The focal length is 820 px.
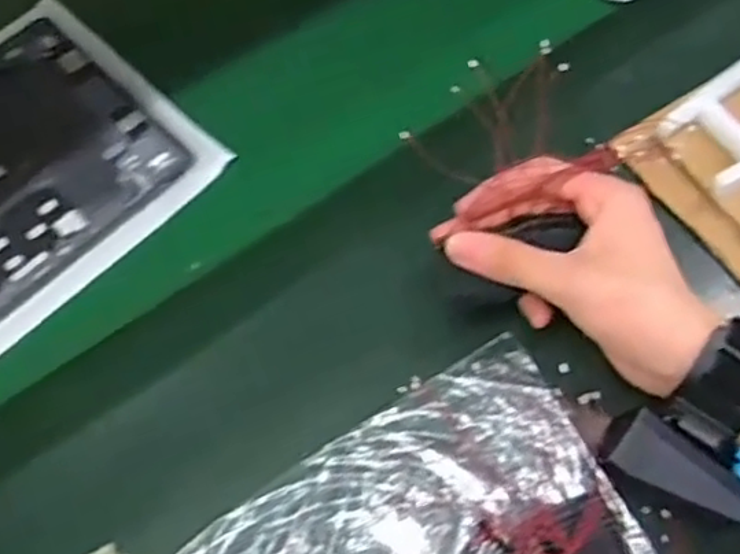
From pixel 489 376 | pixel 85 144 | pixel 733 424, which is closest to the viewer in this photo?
pixel 733 424

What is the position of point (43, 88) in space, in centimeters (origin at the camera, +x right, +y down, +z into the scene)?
(-20.9, -12.5, 56.5)

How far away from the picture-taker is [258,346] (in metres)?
0.511

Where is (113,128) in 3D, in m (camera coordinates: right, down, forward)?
(-0.158, -0.095, 0.542)

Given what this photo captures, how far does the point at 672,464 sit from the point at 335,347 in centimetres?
22.1

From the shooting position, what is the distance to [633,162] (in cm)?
47.5

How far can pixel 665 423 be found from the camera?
371 mm

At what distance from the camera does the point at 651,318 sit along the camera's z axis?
36.7 cm

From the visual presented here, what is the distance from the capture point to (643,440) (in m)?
0.363

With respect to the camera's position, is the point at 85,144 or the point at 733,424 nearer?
the point at 733,424

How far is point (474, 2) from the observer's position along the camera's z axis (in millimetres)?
577

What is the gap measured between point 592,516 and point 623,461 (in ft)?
0.119

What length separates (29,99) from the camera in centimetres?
56.3

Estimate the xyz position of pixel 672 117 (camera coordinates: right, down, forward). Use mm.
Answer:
(183, -96, 468)

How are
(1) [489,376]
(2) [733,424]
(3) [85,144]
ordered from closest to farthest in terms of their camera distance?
(2) [733,424], (1) [489,376], (3) [85,144]

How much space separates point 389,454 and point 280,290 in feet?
0.430

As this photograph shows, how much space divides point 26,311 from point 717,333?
0.379 m

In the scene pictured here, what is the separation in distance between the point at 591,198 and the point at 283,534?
225 millimetres

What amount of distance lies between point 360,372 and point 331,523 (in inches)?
4.40

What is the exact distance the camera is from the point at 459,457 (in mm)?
425

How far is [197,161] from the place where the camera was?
525mm
